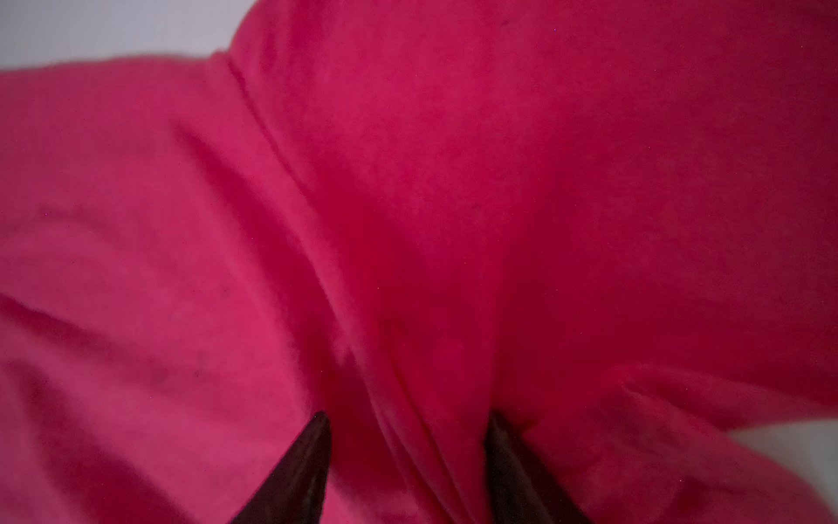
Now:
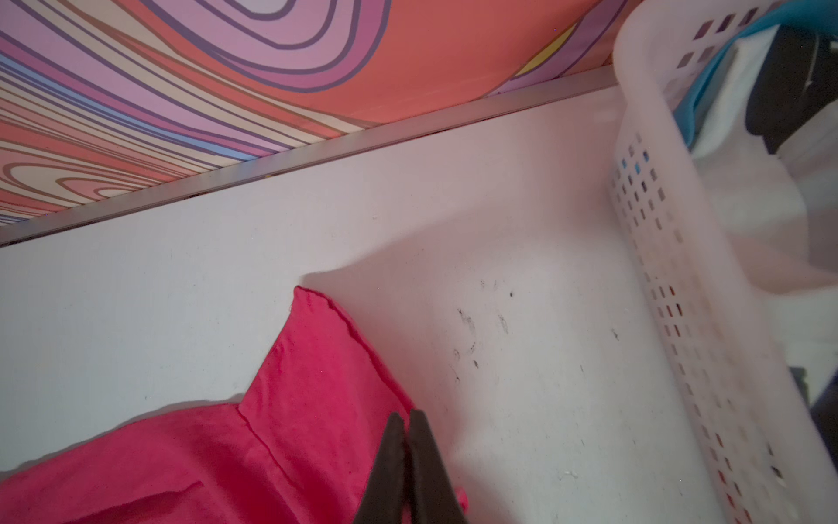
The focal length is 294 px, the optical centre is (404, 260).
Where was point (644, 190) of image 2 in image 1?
out of view
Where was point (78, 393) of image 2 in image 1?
out of view
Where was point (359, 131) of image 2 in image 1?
out of view
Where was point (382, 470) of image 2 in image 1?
on the gripper
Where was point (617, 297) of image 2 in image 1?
out of view
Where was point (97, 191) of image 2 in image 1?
out of view
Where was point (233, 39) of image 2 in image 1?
out of view
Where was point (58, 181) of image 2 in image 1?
out of view
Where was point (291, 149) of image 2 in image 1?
out of view
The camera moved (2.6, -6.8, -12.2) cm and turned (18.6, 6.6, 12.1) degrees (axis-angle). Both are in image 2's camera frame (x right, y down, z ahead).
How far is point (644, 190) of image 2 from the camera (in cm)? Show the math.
In image 1: out of view, so can't triangulate
Depth by eye ≈ 16.1 cm
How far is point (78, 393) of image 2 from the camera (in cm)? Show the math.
In image 1: out of view, so can't triangulate
Depth by eye ≈ 26.1 cm
